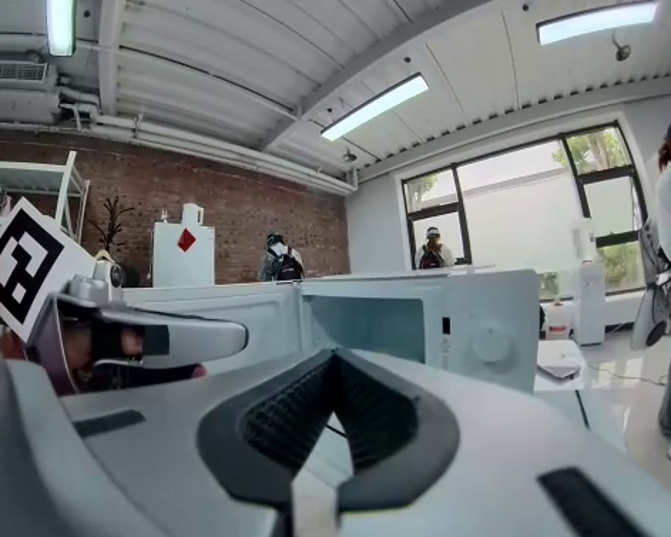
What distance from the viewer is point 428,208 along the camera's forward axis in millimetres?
3088

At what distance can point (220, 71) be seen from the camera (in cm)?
127.1

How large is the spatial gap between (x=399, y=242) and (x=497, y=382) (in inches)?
128.24

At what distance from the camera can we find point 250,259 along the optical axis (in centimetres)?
257.6

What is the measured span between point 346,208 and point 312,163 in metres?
1.13

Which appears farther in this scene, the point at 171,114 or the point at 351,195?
the point at 351,195

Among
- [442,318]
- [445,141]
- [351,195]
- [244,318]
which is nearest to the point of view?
[442,318]

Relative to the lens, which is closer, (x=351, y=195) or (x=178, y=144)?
(x=178, y=144)

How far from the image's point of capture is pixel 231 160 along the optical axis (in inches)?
86.52

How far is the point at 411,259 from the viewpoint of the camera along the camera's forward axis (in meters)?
3.28

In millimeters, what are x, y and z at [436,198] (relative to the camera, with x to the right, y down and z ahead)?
(1561, -1043, 2992)

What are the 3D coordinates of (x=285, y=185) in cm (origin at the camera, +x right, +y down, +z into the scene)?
(-75.1, -123.0, 300.2)

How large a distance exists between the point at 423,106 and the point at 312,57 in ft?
4.56

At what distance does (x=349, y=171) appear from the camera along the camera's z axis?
3576mm

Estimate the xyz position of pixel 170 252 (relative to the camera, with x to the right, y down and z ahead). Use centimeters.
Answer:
(-130.6, -9.4, 144.4)

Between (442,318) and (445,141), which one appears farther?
(445,141)

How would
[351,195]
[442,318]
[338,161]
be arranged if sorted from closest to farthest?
1. [442,318]
2. [338,161]
3. [351,195]

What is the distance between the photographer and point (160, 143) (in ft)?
5.15

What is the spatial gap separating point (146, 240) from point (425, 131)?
361.6 cm

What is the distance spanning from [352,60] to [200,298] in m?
2.13

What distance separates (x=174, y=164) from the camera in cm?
187.9

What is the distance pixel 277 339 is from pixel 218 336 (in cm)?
31.7

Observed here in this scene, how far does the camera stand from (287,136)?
213.5 centimetres
